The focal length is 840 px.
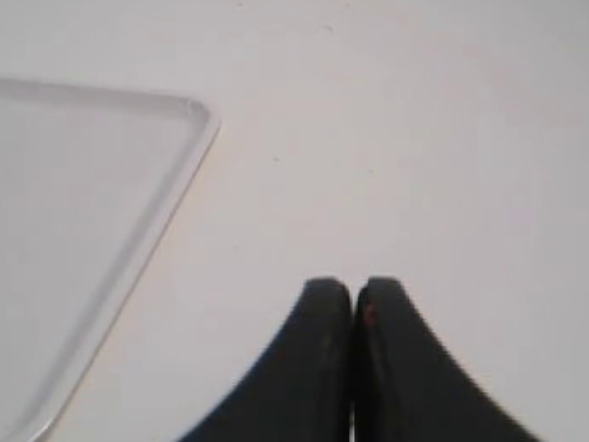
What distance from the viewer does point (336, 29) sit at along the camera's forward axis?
2.017 ft

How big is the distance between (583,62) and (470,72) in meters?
0.08

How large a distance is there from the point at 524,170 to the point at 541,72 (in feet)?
0.40

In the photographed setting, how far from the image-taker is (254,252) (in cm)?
41.7

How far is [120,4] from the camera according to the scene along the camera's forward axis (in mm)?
654

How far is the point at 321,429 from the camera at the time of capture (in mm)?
79

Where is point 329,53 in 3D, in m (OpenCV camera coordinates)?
(0.024, -0.117, 0.585)

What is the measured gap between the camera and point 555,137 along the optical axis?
49.6 centimetres

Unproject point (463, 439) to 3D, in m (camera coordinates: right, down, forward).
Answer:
(0.015, 0.019, 0.076)

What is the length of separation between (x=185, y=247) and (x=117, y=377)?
0.08 metres

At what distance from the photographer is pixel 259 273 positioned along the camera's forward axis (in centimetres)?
40.5

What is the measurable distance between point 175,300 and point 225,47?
0.851 feet

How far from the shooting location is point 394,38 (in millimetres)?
604

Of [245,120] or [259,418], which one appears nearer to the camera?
[259,418]

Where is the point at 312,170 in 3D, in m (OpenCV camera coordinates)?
(0.010, -0.028, 0.471)

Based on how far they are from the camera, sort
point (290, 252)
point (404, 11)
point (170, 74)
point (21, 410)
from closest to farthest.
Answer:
point (21, 410)
point (290, 252)
point (170, 74)
point (404, 11)

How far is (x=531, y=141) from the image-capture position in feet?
1.62

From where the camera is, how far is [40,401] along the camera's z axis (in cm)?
34.8

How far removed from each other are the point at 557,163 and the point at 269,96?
18.4 centimetres

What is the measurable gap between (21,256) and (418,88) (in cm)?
26.7

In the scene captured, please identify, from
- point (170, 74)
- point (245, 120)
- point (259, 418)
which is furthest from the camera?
point (170, 74)

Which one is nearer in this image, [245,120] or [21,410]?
[21,410]

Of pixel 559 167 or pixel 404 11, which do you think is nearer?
pixel 559 167
